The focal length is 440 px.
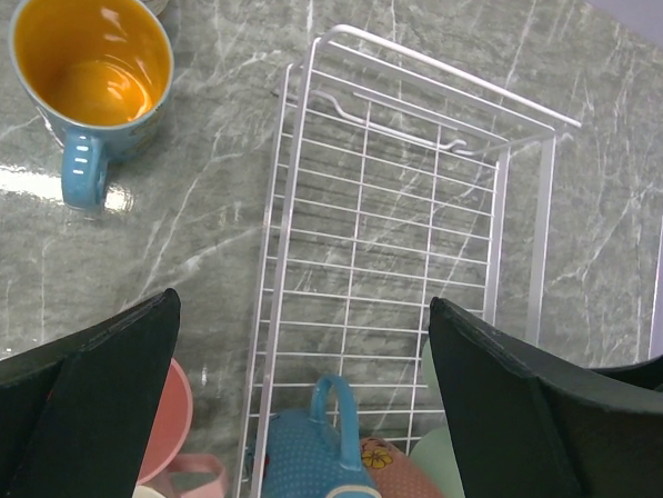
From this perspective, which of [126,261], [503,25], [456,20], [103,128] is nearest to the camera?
[103,128]

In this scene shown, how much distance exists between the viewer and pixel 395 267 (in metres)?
0.472

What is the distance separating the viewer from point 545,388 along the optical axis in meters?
0.075

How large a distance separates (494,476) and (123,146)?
0.285 metres

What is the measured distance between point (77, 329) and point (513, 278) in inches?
19.00

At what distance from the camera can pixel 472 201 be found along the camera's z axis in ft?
1.709

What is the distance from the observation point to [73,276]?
1.101 ft

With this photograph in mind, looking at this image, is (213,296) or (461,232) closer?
(213,296)

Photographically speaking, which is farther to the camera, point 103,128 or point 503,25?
point 503,25

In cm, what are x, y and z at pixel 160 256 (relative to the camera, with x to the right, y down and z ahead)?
(-14.5, 0.6, 36.5)

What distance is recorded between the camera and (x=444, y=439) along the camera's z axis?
0.418m

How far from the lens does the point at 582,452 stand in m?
0.063

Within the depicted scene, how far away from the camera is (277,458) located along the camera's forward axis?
1.047ft

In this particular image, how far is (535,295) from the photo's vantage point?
42.4cm

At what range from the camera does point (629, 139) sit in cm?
66.2

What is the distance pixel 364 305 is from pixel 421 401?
0.135 m

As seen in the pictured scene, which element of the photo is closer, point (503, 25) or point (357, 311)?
point (357, 311)

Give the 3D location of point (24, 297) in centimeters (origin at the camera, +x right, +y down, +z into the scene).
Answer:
(-23.3, 3.7, 32.1)

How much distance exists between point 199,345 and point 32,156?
0.199 metres

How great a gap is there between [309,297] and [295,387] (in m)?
0.088

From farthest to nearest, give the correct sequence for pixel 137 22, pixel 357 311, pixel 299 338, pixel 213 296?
pixel 357 311 → pixel 299 338 → pixel 213 296 → pixel 137 22

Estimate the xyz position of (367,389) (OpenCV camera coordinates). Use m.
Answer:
(0.037, 0.148, 0.456)

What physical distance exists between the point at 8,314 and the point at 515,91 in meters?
0.586
